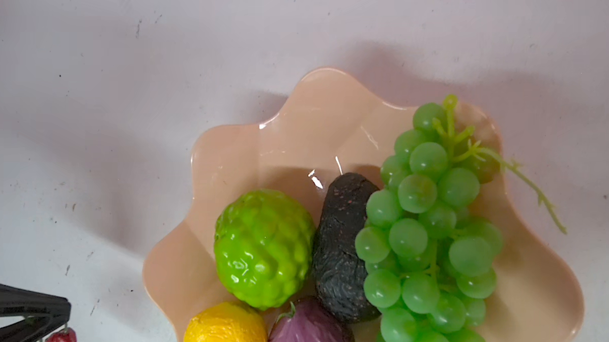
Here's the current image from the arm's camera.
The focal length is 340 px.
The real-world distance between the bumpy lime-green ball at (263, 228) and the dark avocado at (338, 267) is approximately 49 mm.
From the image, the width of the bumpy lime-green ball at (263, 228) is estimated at 60 mm.
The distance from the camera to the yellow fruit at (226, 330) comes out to 207 mm.
